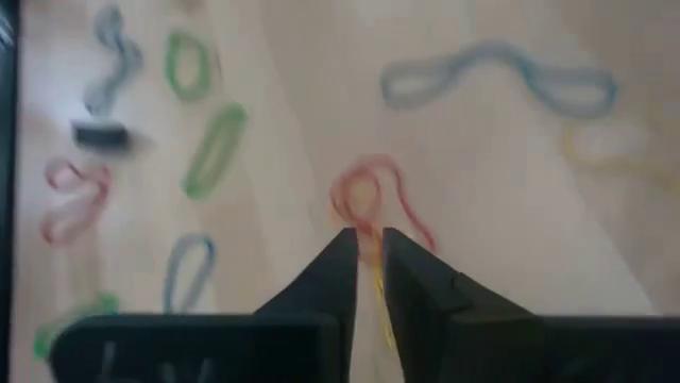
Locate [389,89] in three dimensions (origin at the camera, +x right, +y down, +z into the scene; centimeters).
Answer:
(3.6, -7.1, 24.2)

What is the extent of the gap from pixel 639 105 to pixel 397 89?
13.9 cm

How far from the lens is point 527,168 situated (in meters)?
0.201

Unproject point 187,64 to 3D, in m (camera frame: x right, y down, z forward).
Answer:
(-0.136, -0.113, 0.308)

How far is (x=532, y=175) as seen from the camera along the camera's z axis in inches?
7.83

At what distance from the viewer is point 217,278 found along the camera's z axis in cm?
23.7

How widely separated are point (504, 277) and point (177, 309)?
211mm

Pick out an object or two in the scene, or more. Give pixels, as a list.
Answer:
- red-and-yellow rubber band (367, 202)

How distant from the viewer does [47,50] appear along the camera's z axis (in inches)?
14.90

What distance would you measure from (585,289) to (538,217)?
1.66 inches

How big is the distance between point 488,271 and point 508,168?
0.062m

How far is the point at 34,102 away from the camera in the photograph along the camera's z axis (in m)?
0.357

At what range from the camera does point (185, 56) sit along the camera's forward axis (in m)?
0.312

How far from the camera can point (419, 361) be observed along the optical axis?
0.263ft

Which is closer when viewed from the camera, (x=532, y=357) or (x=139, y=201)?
(x=532, y=357)

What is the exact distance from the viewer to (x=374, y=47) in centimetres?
25.6

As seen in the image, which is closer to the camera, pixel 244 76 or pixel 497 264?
pixel 497 264

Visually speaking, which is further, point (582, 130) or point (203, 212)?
point (203, 212)
